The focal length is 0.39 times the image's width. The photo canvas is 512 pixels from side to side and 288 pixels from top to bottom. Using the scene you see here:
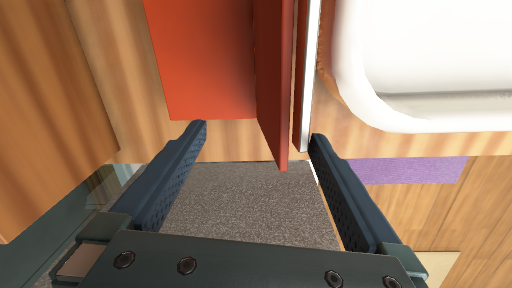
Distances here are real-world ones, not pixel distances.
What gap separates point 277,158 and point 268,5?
11.6 cm

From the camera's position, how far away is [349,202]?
0.319 ft

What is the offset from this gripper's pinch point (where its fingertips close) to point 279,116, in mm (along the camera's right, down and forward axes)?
(15, -14, -11)

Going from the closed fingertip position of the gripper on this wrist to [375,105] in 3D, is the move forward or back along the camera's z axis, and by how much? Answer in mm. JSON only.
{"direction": "forward", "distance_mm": 58}

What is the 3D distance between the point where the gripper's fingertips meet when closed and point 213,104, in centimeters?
13.5

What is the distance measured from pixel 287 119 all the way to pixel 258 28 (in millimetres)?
106

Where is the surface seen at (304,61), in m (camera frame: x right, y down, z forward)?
(0.029, -0.049, 0.126)

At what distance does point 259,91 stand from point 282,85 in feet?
0.311

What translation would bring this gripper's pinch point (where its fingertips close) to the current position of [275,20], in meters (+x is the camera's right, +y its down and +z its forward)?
(0.011, -0.075, -0.028)

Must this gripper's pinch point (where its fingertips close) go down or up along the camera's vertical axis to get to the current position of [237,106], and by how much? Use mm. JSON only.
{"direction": "up", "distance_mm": 43}

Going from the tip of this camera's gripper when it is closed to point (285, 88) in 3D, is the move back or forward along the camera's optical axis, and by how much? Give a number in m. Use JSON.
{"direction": "back", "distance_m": 0.022}

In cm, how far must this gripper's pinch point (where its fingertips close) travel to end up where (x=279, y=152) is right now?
2.1

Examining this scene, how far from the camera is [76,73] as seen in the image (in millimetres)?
288

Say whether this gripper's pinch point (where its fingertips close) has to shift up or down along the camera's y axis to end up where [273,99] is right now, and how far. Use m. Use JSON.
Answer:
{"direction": "up", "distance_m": 0.029}

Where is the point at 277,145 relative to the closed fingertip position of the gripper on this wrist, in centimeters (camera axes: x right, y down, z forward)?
(1.6, 0.7, 0.5)

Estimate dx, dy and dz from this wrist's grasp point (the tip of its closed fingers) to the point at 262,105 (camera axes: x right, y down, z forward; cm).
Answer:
(0.5, -3.5, 5.8)

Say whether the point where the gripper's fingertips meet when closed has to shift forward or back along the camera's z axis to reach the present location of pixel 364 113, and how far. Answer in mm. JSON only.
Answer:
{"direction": "forward", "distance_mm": 66}

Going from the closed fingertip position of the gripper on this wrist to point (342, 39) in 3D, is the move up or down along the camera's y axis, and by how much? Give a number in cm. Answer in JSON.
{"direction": "up", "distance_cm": 9.2}

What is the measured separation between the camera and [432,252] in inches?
68.55

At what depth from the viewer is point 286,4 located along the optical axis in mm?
123
